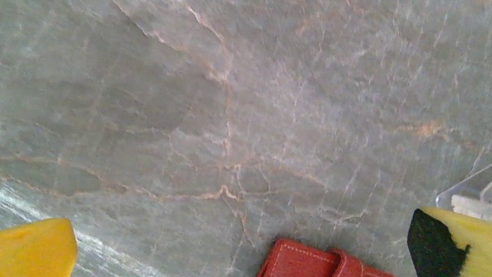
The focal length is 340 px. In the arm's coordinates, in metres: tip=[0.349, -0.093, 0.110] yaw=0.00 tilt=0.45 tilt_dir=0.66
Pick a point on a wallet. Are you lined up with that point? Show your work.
Wallet: pixel (298, 276)
Where the gripper would land: (176, 134)
Error right in the image: about 0.069 m
Error up in the image: about -0.098 m
Image right, in the arm's axes = (cos(yaw), sin(yaw)) = (cos(0.00), sin(0.00)) = (1.000, 0.000)
Image up, in the arm's axes = (-sin(yaw), cos(yaw)) = (0.000, 1.000)
Move = error right * image right + error up * image up = 0.069 * (1.000, 0.000) + (-0.098) * (0.000, 1.000) = (0.069, -0.098) m
Target = tip + move = (0.349, -0.093) + (0.069, -0.098) = (0.418, -0.191) m
Length of the move = sqrt(0.069^2 + (-0.098)^2) = 0.120 m
Lined up (within 0.02 m)? 0.120 >= 0.02, so no
